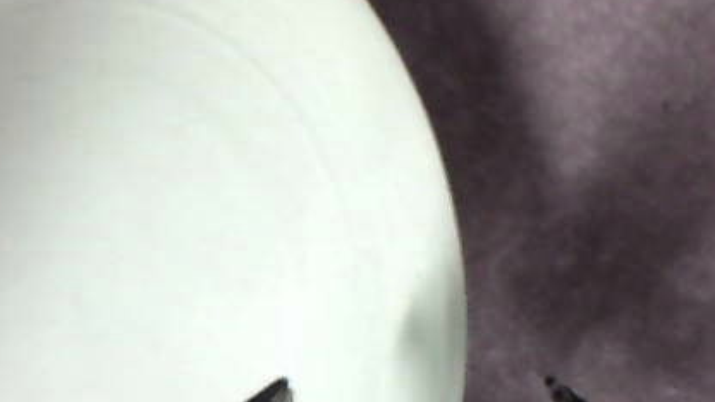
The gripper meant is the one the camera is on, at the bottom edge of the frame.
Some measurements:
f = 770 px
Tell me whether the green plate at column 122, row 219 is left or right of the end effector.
left
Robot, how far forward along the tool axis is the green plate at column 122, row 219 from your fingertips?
5.6 centimetres in the pointing direction.
